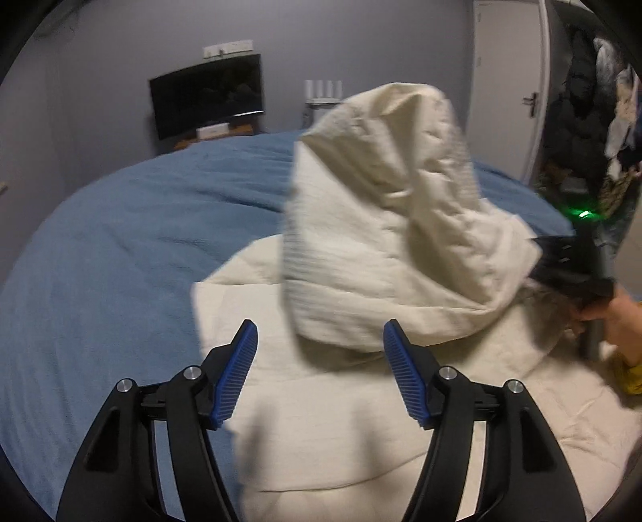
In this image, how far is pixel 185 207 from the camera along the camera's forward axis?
1.343ft

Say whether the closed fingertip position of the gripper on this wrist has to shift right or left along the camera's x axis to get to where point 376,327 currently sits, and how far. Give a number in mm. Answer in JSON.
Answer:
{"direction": "right", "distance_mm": 36}

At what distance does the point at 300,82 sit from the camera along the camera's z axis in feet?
4.304

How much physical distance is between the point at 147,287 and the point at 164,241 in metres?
0.096

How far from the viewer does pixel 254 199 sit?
422 millimetres

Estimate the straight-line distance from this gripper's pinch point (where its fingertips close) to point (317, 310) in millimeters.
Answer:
32

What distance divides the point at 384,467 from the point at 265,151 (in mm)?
666

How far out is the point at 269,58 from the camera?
3.750 feet

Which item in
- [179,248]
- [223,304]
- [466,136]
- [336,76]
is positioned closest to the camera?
[223,304]

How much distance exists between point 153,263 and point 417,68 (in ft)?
7.295

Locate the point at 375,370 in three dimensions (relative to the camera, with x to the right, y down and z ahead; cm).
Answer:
(4.9, 9.6, 20.5)

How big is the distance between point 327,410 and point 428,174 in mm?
200

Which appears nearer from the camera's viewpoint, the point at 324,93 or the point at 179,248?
the point at 179,248

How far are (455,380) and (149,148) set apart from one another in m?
1.858

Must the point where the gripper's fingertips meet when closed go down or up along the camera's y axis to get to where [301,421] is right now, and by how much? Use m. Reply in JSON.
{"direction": "down", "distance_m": 0.091}

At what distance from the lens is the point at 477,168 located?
0.532 m

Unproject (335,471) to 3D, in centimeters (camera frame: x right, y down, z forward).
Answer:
(1.0, 15.7, 13.6)

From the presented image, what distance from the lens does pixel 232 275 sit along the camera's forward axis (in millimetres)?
275

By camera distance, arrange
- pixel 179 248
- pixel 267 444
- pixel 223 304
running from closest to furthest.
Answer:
pixel 267 444 → pixel 223 304 → pixel 179 248

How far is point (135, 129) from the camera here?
1.099 m

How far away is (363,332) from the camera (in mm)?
157

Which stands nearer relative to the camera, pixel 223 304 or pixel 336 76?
pixel 223 304

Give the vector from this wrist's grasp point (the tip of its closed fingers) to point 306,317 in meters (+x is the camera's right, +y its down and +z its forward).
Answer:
(-0.010, 0.002, 0.034)

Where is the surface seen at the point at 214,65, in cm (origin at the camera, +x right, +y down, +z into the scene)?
(-64.3, -119.0, 100.7)

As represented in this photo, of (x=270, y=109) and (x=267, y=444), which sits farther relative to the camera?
(x=270, y=109)

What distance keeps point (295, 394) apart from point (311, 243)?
126 mm

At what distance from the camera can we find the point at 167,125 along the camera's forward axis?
1.119 metres
